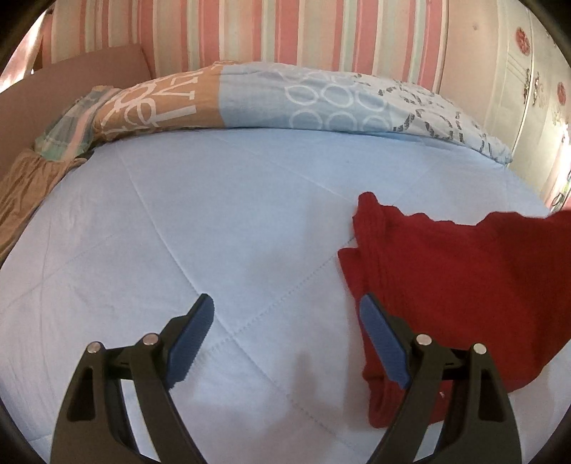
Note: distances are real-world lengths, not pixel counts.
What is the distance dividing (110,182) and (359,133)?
26.52 inches

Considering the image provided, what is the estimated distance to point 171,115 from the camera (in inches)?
20.79

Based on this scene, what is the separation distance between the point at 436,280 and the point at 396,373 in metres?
0.190

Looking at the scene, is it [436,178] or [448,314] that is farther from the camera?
[436,178]

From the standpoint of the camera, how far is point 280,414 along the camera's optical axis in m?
0.134

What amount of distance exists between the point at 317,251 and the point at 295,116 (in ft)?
1.453

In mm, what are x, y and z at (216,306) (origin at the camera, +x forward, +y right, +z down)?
(204, -70, 72)

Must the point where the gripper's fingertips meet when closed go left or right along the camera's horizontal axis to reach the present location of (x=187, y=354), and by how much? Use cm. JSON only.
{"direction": "left", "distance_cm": 4.1}

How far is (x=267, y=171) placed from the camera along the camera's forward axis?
0.390 m

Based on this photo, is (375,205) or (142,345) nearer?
(142,345)

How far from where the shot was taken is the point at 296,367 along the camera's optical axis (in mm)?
165

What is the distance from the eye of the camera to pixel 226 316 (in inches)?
7.77

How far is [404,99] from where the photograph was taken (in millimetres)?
573

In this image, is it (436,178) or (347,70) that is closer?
(436,178)

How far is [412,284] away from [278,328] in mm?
146

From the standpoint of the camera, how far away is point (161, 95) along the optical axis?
0.504 metres

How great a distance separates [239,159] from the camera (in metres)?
0.430

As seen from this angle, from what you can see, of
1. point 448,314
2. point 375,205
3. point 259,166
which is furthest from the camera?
point 259,166

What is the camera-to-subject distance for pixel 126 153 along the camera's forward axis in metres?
0.496

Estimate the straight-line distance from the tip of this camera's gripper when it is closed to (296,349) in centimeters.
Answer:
8.2

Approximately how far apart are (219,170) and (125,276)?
261 mm

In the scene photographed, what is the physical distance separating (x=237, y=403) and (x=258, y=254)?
0.163 m

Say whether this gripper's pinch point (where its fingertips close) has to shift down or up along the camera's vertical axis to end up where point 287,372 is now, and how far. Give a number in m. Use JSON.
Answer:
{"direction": "down", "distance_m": 0.082}

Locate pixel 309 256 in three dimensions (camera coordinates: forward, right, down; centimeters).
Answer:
(25.4, 2.7, 2.5)

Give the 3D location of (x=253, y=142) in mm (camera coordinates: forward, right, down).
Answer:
(495, -78, -223)

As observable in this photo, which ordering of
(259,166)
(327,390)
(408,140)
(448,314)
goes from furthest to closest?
1. (408,140)
2. (259,166)
3. (448,314)
4. (327,390)

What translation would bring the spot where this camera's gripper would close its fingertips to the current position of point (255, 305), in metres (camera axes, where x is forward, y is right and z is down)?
(0.077, -0.030, 0.035)
